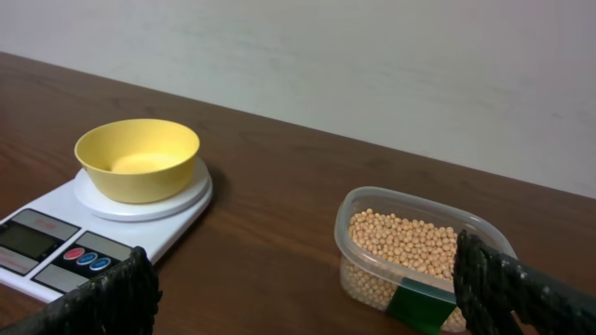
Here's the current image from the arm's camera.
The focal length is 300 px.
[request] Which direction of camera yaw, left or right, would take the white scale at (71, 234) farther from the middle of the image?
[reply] right
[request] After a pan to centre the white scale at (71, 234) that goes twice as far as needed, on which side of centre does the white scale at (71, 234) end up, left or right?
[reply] right
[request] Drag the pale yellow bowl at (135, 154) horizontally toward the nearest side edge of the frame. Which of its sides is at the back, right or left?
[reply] right
